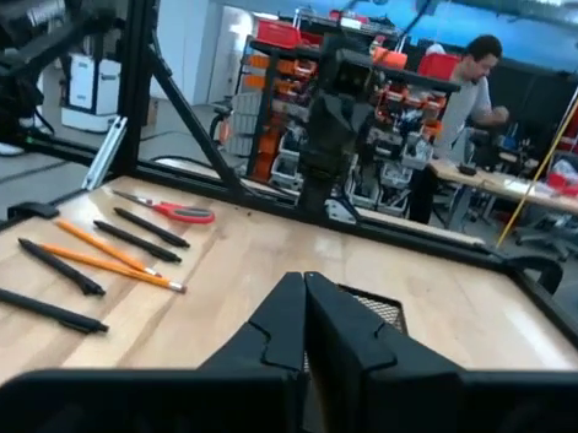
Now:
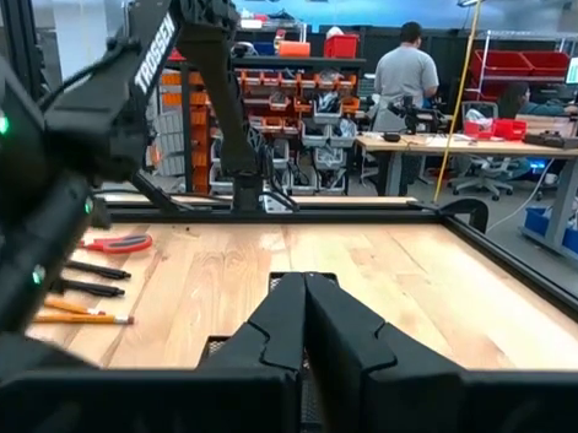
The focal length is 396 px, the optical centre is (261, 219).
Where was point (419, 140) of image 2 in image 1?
[496, 180]
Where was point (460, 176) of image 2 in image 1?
[528, 226]
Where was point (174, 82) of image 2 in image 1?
[262, 66]
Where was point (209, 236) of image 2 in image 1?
[268, 226]
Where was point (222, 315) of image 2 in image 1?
hidden
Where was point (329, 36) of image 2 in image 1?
[429, 52]
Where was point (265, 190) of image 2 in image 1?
[333, 195]
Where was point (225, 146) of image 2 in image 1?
[306, 142]
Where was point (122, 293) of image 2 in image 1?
[179, 261]
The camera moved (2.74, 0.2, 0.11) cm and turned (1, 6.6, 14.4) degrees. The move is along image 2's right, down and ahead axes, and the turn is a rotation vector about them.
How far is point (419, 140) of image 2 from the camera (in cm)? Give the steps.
Match in image 1: (496, 180)
Lens distortion: small
With the camera's turn undone = (496, 180) rotated by (-1, -6.6, -14.4) degrees = (423, 141)
Parallax in x = 423 - 419 = 4 px, too small to triangulate
Depth ≈ 241.3 cm
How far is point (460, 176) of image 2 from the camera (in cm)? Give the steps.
Match in image 1: (528, 226)
Lens distortion: small
With the camera's turn undone = (528, 226) rotated by (-1, -6.6, -14.4) degrees = (461, 175)
Parallax in x = 461 - 460 = 1 px, too small to triangulate
Depth ≈ 374.4 cm
